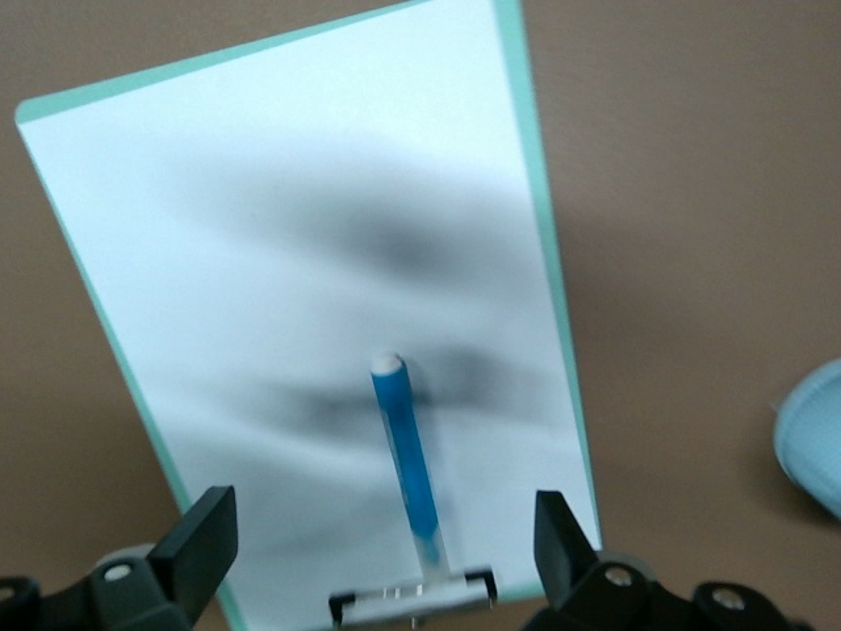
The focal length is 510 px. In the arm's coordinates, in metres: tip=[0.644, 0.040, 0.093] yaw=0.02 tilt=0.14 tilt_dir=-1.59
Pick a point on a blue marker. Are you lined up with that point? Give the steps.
Blue marker: at (389, 373)
Going straight down, the gripper lands at: (400, 398)
Offset right in the picture: about -0.005 m
Offset up in the picture: about 0.013 m
Picture right, in the arm's axes = (cos(yaw), sin(yaw)) = (cos(0.02), sin(0.02)) = (1.000, 0.020)
Picture up, in the arm's axes = (-sin(yaw), cos(yaw)) = (-0.020, 1.000)
Move = offset right * picture right + offset up * picture up = -0.005 * (1.000, 0.020) + 0.013 * (-0.020, 1.000) = (-0.005, 0.013) m
Target = tip + move = (0.644, 0.040) + (-0.005, 0.013) = (0.639, 0.053) m
Distance to move = sqrt((-0.005)^2 + 0.013^2) = 0.014 m
Lined up (within 0.02 m)? 0.014 < 0.02, so yes
